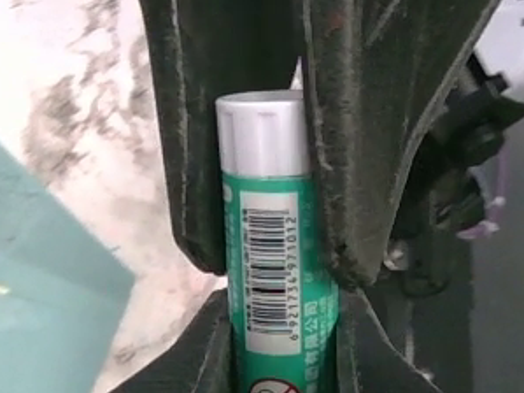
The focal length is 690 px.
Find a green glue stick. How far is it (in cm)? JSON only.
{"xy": [279, 285], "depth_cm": 11.3}
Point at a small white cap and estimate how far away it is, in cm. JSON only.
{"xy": [265, 121], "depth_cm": 10.7}
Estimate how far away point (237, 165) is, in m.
0.110
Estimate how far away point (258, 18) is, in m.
0.134
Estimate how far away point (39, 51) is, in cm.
47.8
